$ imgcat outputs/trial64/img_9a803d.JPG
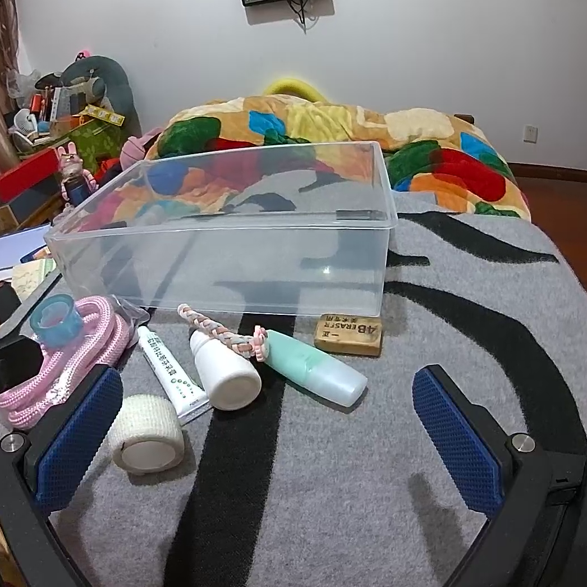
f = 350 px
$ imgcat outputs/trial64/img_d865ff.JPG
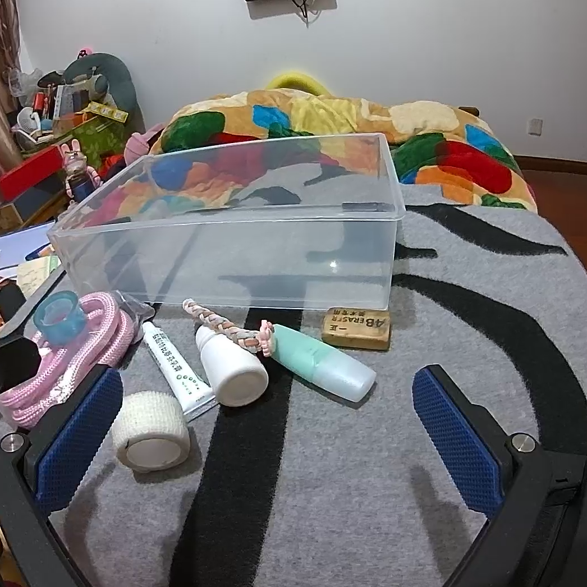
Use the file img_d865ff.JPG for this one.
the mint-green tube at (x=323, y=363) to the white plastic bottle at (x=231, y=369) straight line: 48 millimeters.
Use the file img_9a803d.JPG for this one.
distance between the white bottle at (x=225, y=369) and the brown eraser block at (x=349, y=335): 76 millimeters.
